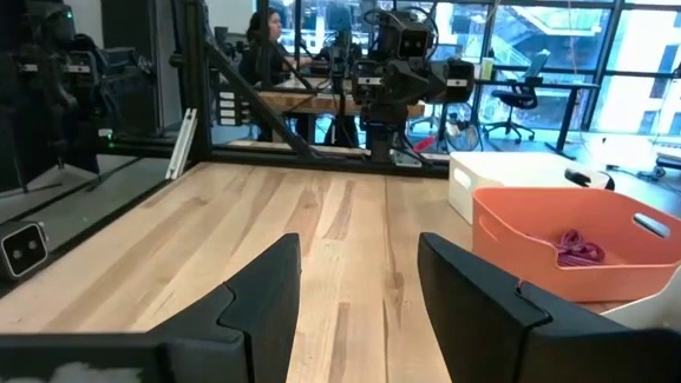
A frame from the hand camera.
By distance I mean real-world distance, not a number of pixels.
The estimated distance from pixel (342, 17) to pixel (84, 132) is 378 cm.
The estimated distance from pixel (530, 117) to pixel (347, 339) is 510 cm.
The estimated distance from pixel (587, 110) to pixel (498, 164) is 490 cm.
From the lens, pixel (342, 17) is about 408 cm away.
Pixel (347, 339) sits 33 cm from the camera.
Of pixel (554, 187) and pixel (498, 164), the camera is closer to pixel (554, 187).
